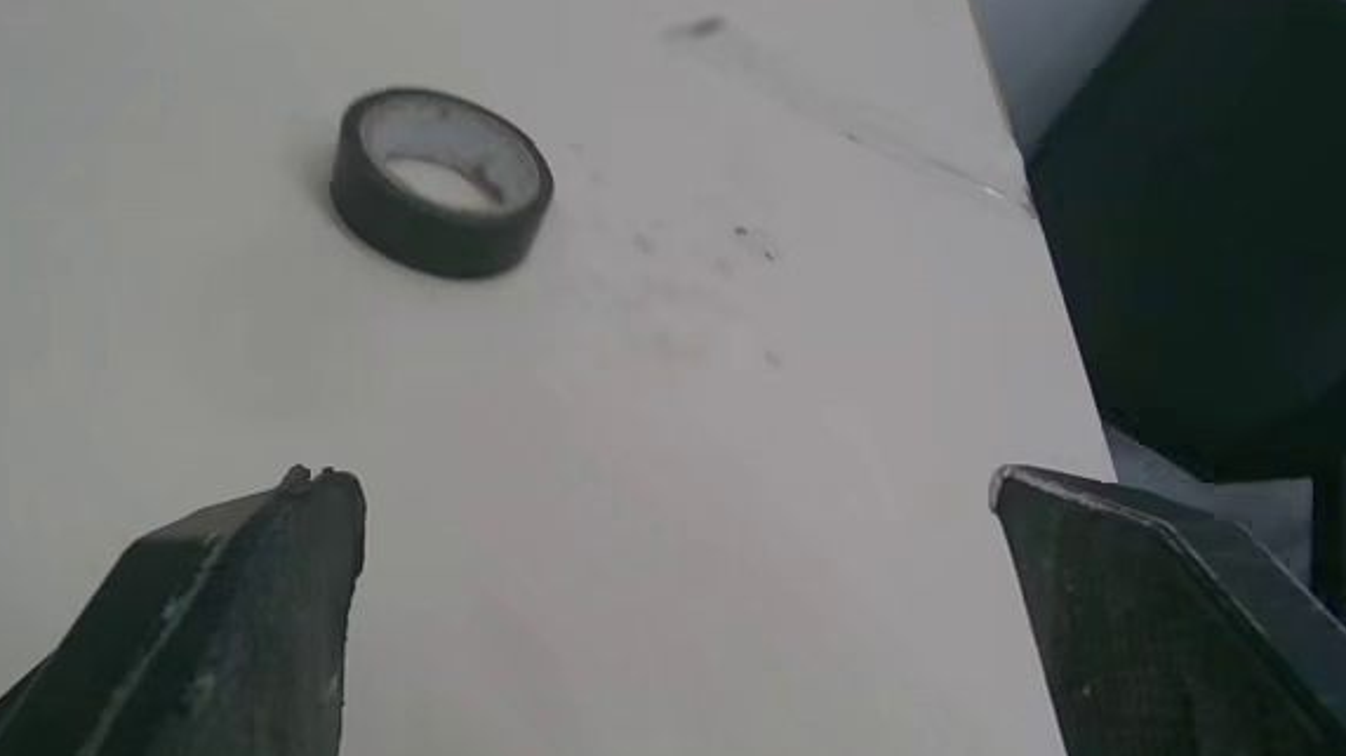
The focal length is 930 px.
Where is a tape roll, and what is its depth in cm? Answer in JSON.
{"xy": [443, 149], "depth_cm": 24.2}
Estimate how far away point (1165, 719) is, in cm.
7.0
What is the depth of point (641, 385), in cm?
23.4
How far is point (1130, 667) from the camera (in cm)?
7.4
